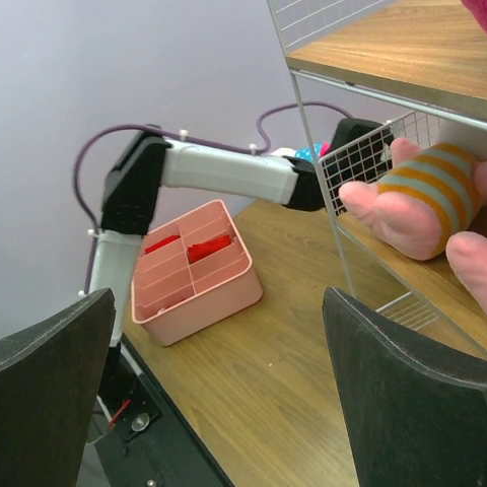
Euclidean distance to the stuffed toy at 427,200 from fingertips - 20.3 centimetres.
